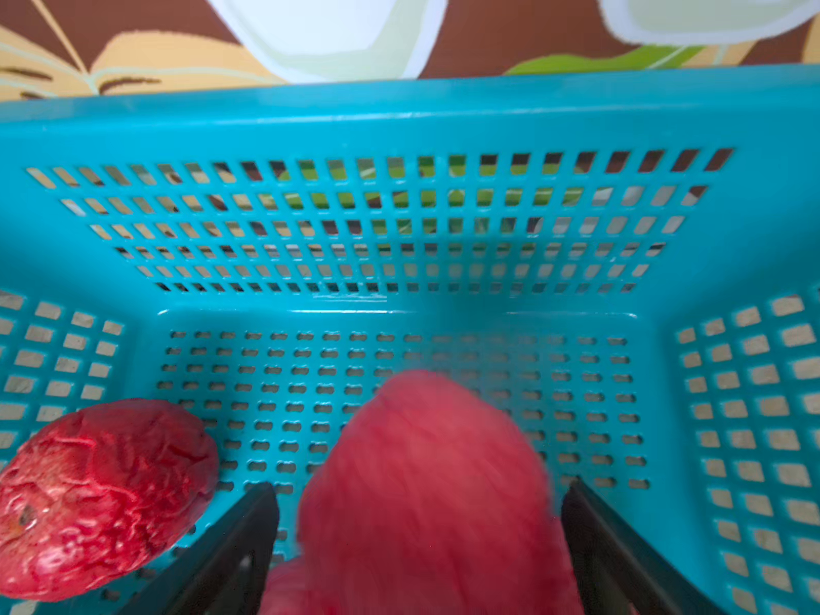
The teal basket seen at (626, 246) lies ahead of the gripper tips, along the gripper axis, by 84 millimeters.
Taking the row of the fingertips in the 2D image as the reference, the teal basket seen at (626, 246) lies above it.
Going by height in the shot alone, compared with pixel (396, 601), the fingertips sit higher.
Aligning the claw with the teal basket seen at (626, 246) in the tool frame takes 90 millimeters to the right and 42 millimeters up.
